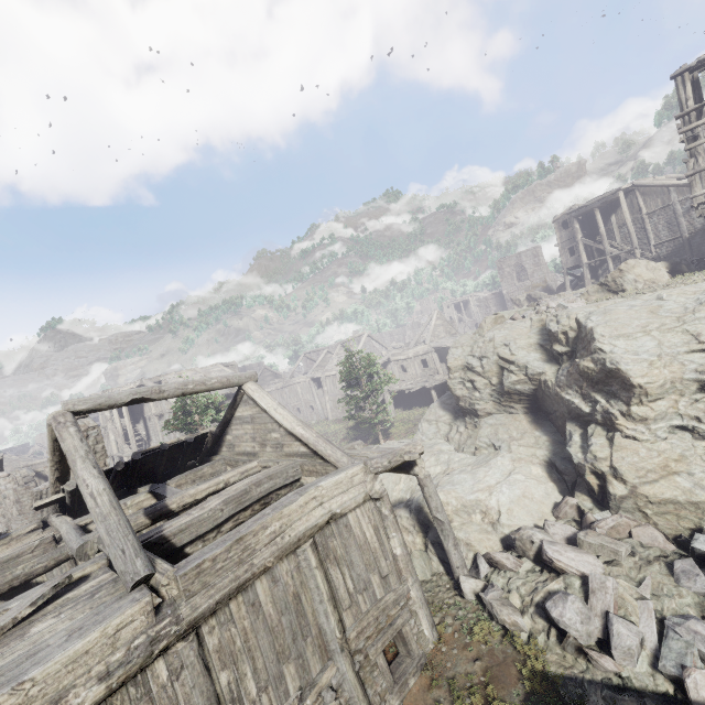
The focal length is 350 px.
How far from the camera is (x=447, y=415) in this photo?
19312 millimetres

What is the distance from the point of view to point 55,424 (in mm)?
8000

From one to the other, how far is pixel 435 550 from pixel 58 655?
993 cm

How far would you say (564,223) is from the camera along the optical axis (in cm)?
3812

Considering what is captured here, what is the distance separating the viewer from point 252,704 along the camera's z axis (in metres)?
5.58

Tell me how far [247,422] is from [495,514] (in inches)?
340

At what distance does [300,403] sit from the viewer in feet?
148

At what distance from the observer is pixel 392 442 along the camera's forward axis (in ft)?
70.3

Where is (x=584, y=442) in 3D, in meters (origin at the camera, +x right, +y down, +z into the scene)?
(7.35, 2.85, 11.17)

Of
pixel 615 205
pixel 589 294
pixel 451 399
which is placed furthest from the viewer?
pixel 615 205

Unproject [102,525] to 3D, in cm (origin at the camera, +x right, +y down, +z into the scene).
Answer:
(-429, 298, 606)

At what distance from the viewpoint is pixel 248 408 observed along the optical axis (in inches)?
456

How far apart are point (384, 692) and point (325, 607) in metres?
2.61

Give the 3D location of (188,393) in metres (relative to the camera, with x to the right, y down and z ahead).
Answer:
(-4.80, 1.21, 10.35)

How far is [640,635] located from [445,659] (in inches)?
160

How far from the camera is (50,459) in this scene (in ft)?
29.9

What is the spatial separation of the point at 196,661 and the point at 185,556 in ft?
9.02

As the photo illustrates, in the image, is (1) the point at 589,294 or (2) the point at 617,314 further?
(1) the point at 589,294

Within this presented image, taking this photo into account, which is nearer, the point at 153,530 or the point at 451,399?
the point at 153,530

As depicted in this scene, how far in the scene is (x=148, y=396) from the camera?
377 inches

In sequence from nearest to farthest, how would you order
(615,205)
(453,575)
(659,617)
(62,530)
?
(659,617), (62,530), (453,575), (615,205)

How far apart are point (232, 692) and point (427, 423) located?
52.0 ft

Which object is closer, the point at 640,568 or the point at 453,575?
the point at 640,568
